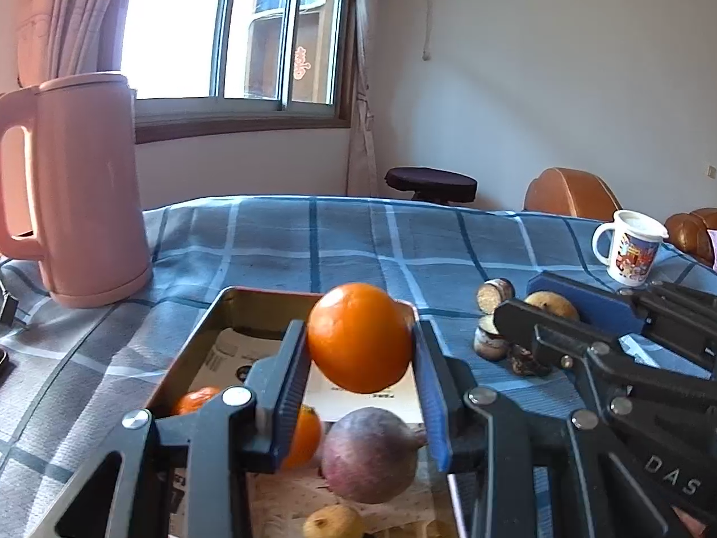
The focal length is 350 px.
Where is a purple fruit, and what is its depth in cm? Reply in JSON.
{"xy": [368, 449], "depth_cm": 13.5}
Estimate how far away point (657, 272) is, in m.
0.42
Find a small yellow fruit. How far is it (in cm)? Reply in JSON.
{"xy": [333, 529], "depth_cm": 11.4}
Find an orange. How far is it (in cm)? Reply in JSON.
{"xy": [358, 336], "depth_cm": 10.4}
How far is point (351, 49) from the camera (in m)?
2.19
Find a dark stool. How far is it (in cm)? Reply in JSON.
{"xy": [431, 185], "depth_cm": 210.8}
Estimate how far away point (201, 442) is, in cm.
6.1
